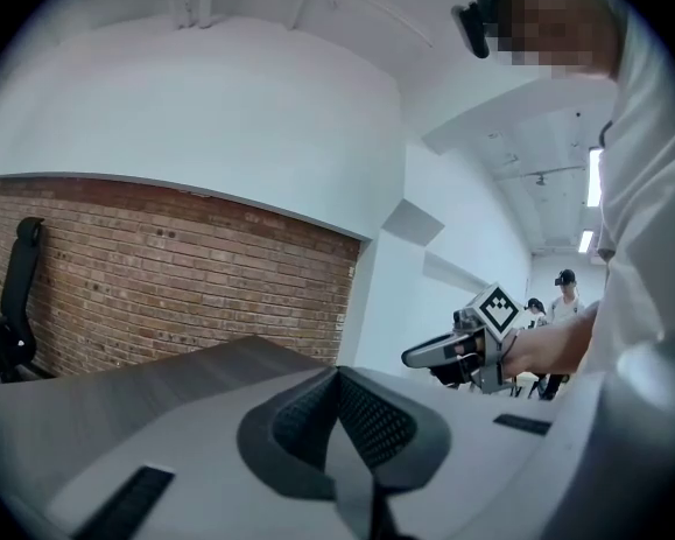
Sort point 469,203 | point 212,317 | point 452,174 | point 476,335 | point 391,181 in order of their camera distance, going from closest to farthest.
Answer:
point 476,335, point 212,317, point 391,181, point 452,174, point 469,203

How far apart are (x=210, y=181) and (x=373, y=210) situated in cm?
87.3

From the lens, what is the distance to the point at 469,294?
164.0 cm

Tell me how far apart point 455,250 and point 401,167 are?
2.960ft

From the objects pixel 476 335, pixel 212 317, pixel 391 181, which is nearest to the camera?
pixel 476 335

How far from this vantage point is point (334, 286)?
1080mm

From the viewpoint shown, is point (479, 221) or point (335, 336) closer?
point (335, 336)

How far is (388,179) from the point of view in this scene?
99.9cm

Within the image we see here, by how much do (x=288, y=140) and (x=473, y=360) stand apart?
110.1 cm

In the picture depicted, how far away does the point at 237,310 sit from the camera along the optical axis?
835 millimetres

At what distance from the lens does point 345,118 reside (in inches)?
36.43

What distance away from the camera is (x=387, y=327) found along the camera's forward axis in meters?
1.017

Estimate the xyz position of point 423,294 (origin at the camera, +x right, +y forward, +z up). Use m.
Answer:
(0.697, 1.330, -0.192)

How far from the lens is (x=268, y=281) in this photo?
910mm

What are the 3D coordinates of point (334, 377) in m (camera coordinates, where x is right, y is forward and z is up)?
(-0.002, 0.094, -0.064)

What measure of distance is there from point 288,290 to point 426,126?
134.8 cm

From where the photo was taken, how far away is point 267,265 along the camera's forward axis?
2.972ft

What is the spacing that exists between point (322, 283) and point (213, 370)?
2.345 feet

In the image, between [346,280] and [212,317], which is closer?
[212,317]

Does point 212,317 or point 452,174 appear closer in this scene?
point 212,317

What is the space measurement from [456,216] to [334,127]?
4.000 ft

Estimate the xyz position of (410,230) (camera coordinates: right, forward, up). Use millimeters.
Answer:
(451, 1031, 247)

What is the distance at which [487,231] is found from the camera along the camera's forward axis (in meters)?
1.660
